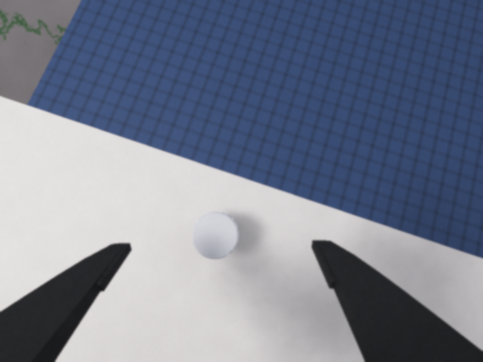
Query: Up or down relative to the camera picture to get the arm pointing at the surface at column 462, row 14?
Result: up
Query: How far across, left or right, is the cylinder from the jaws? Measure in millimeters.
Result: left 8 millimetres
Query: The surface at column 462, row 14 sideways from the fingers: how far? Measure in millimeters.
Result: right 220 millimetres
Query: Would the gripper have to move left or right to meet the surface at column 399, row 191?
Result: right
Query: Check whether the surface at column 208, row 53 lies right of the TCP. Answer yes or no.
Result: no
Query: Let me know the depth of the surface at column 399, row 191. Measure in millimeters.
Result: 189 millimetres
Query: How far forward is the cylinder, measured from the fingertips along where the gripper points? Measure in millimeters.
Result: 42 millimetres
